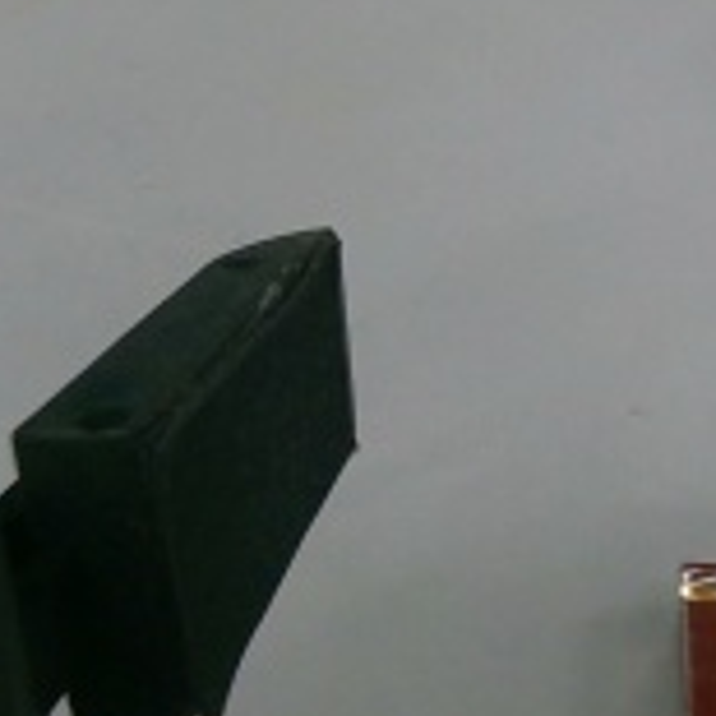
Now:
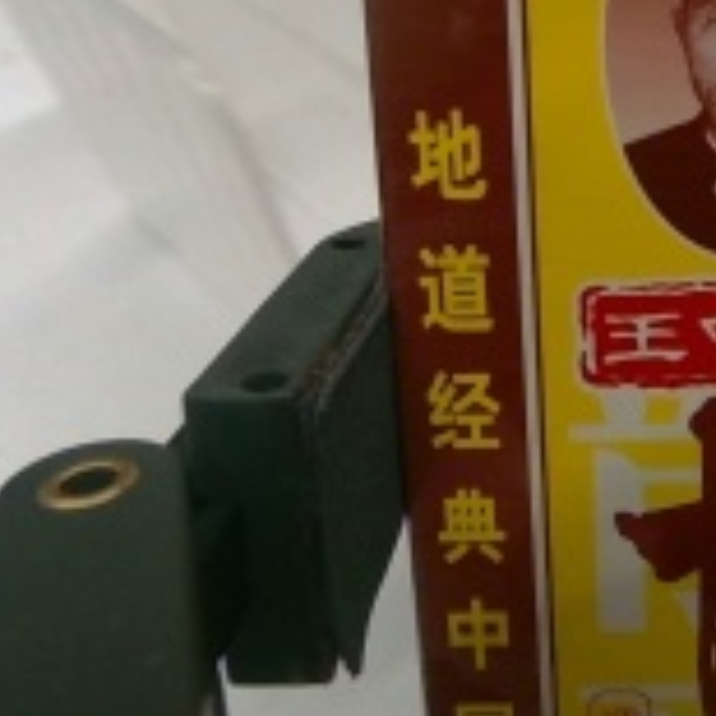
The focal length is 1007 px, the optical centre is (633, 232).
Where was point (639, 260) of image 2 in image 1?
out of view
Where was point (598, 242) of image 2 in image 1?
out of view
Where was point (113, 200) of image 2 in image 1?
out of view
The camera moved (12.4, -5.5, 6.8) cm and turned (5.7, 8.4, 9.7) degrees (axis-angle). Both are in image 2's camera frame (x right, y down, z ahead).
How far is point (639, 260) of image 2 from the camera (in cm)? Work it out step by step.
Match in image 1: out of view, so can't triangulate
Depth ≈ 7.5 cm
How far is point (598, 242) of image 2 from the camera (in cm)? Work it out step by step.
Match in image 1: out of view, so can't triangulate
Depth ≈ 7.5 cm
